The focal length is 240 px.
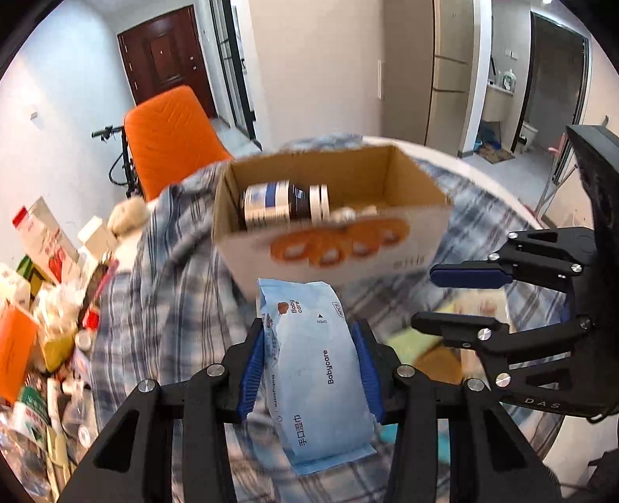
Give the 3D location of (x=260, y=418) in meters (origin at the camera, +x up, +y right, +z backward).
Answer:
(-0.135, -0.040, -0.158)

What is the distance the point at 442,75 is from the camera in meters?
1.07

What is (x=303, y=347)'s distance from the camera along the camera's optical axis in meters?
0.09

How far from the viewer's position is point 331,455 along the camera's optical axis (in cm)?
7.4

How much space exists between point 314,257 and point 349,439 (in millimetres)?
147

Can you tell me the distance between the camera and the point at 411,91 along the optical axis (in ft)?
4.30

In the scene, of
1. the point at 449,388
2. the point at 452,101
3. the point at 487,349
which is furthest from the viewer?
the point at 452,101

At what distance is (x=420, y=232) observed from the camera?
0.20 m

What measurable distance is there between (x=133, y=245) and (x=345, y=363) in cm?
40.8

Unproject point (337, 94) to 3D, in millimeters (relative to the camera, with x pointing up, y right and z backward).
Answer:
(1118, 198, -1446)

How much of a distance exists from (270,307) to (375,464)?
160 mm

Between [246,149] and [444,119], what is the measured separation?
1.89 m

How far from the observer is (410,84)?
128.1cm

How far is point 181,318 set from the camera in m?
0.22

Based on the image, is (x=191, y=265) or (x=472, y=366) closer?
(x=472, y=366)

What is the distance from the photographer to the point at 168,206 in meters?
0.34

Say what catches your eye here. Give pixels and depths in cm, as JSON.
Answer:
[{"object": "orange chair", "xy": [169, 139], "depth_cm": 85.4}, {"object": "open cardboard box", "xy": [424, 229], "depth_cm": 20.0}, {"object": "white cap", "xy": [316, 203], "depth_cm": 22.4}, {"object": "plaid cloth", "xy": [169, 296], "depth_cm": 25.1}]

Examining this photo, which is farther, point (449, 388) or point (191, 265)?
point (191, 265)
